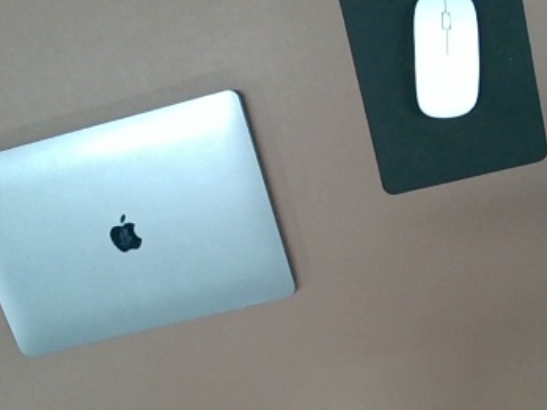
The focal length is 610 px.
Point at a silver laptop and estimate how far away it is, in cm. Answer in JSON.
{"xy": [128, 225], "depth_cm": 60.7}
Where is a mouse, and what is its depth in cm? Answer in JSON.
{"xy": [445, 25], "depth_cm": 54.0}
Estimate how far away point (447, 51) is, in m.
0.543
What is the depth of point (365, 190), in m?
0.603
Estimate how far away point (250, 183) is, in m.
0.595
